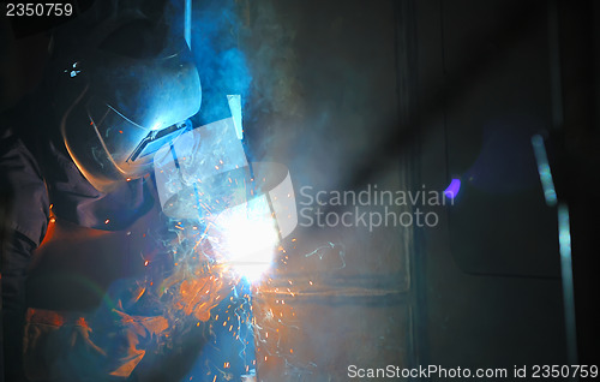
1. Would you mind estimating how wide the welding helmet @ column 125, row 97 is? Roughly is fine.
About 0.25 meters.
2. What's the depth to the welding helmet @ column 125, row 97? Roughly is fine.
Estimated at 0.84 meters.
